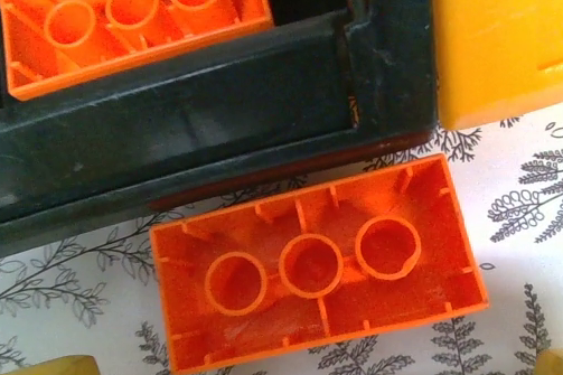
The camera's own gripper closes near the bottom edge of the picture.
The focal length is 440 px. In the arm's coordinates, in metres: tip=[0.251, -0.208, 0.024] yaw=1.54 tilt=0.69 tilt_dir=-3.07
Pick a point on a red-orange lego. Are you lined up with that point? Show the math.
Red-orange lego: at (364, 254)
Where the gripper would land if lowered straight down: (319, 366)
Gap right in the picture ≈ 0.011 m
Gap up in the picture ≈ 0.025 m
Picture right, in the arm's axes = (cos(yaw), sin(yaw)) = (cos(1.54), sin(1.54)) = (0.031, 1.000)
Picture up, in the arm's axes = (-sin(yaw), cos(yaw)) = (-1.000, 0.031)
Move = gap right × picture right + gap up × picture up = 0.011 × (0.031, 1.000) + 0.025 × (-1.000, 0.031) = (-0.025, 0.012) m
New position = tip + move = (0.251, -0.208) + (-0.025, 0.012) = (0.226, -0.196) m
Distance to move = √((-0.025)² + 0.012²) = 0.028 m
Lined up (within 0.02 m)? 0.028 ≥ 0.02, so no
